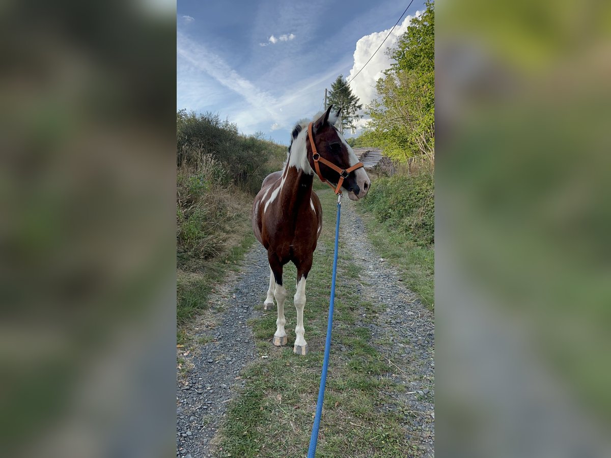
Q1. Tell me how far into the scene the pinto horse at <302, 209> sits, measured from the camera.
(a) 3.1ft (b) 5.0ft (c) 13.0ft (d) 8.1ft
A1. d

